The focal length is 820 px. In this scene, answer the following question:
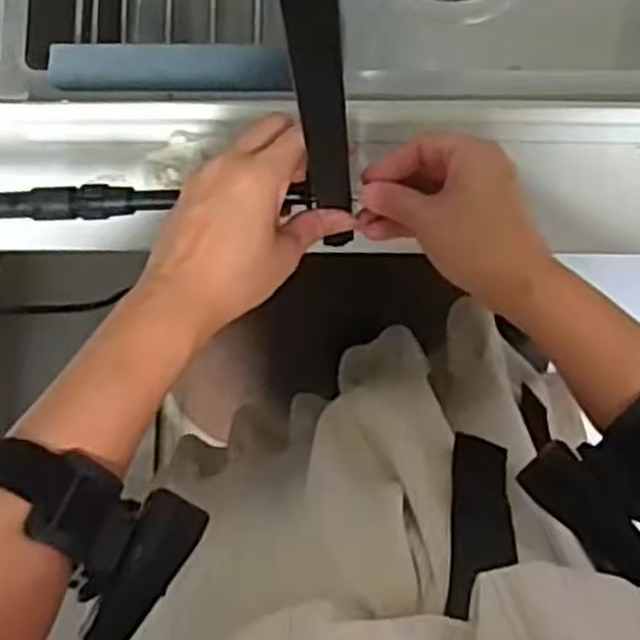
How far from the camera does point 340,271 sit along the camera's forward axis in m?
1.284

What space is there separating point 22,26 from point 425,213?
1.071 ft

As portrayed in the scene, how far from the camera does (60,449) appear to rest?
35.5 centimetres

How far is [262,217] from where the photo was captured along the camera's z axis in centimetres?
40.8

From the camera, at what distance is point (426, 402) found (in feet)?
1.856

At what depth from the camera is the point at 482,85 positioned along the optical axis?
70.7 cm

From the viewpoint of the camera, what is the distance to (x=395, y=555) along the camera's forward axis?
15.46 inches

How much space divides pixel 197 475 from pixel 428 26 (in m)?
0.458

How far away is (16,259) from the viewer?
0.767 metres

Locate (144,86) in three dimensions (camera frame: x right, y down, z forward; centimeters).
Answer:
(-12.2, -16.3, 55.1)

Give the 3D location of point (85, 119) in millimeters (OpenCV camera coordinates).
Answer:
(-158, -136, 539)

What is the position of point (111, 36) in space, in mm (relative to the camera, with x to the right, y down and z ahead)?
(-166, -226, 625)

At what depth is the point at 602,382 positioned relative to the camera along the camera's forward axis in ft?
1.216

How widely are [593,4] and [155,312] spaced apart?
1.931ft

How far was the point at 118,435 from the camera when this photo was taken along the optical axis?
0.370 meters
